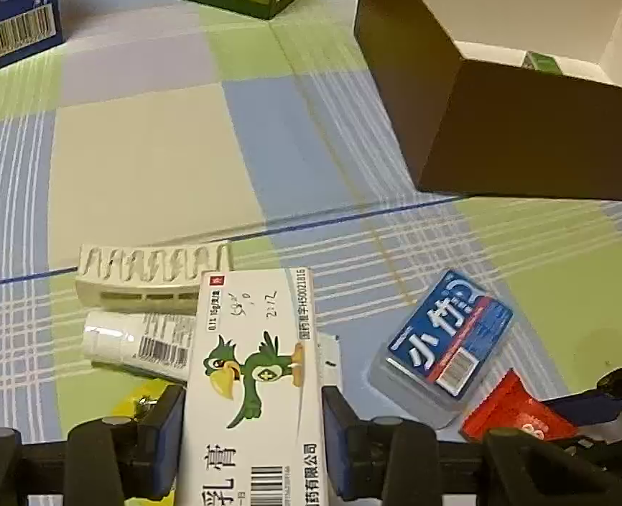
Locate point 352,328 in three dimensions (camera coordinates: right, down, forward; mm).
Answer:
(25, 45, 318)

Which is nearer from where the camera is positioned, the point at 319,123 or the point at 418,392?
the point at 418,392

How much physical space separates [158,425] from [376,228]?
11.09 inches

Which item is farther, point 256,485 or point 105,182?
point 105,182

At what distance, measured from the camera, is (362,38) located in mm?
512

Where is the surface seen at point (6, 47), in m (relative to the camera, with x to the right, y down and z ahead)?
(-0.286, -0.201, 0.427)

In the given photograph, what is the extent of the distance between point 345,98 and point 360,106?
16mm

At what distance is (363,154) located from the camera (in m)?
0.420

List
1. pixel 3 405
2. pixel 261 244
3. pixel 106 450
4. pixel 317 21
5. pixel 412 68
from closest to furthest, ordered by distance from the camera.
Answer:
pixel 106 450, pixel 3 405, pixel 261 244, pixel 412 68, pixel 317 21

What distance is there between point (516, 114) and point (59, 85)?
0.381 metres

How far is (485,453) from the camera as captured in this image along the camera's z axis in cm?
9.2

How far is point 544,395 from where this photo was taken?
303 millimetres

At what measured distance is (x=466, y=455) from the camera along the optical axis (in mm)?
95

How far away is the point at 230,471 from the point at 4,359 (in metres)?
0.212

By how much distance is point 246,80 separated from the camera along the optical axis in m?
0.462

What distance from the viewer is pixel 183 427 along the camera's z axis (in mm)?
133

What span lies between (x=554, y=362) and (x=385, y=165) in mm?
196

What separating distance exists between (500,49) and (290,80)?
276 mm

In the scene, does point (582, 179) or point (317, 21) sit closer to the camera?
point (582, 179)

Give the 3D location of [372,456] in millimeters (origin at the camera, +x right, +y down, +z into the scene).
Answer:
(13, 39, 99)

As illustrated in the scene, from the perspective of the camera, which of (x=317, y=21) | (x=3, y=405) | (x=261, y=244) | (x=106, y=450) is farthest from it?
(x=317, y=21)

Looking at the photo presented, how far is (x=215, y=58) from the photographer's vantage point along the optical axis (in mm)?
481

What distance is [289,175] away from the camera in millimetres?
393
